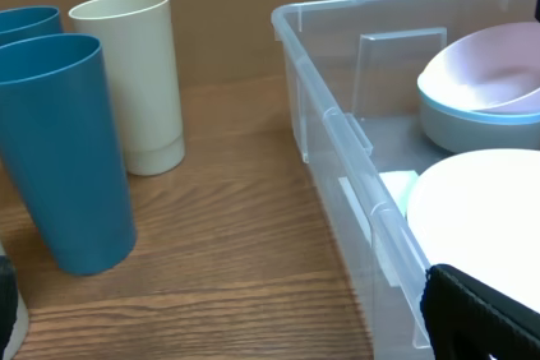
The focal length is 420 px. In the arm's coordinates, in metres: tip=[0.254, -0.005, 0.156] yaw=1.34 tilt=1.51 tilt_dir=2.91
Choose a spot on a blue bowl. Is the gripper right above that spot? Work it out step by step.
Blue bowl: pixel (478, 130)
Where the gripper would land: below the picture
Offset right in the picture ~ 0.209 m
Offset up in the picture ~ 0.240 m
Picture right, in the arm's axes = (cos(yaw), sin(yaw)) = (cos(1.34), sin(1.34)) = (0.229, 0.973)
Picture up, in the arm's axes = (-sin(yaw), cos(yaw)) = (-0.973, 0.229)
Move = offset right * picture right + offset up * picture up = 0.209 * (0.229, 0.973) + 0.240 * (-0.973, 0.229) = (-0.186, 0.258) m
Target = tip + move = (0.254, -0.005) + (-0.186, 0.258) = (0.068, 0.253) m
Distance to move = sqrt((-0.186)**2 + 0.258**2) = 0.318 m
Lined up (within 0.02 m)? 0.318 >= 0.02, so no
